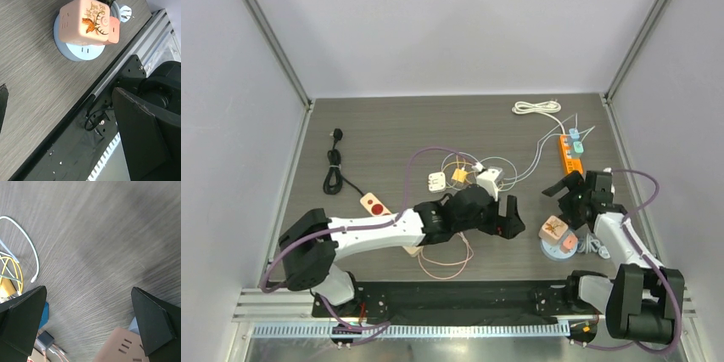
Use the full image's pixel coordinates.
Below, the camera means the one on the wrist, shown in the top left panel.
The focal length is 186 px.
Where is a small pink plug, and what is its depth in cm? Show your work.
Position in the image: (114, 31)
Opposite edges: (112, 43), (116, 17)
Span in pixels = √((116 - 112)² + (43 - 17)²) = 26 px
Real span ≈ 4.4 cm
Distance from the camera = focal length · real span / span in pixels = 186 · 4.4 / 26 = 31.5 cm
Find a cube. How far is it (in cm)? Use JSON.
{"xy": [85, 21], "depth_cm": 24.6}
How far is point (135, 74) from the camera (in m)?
0.431
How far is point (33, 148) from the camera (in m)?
0.290
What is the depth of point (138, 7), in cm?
47.1
